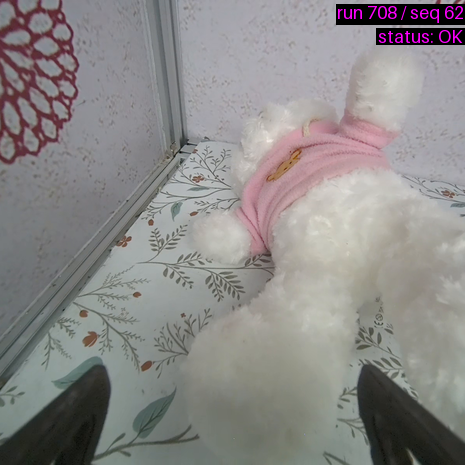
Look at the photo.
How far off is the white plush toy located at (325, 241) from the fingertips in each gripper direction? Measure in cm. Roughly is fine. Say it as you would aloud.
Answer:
right by six centimetres; up by zero centimetres; forward by nine centimetres
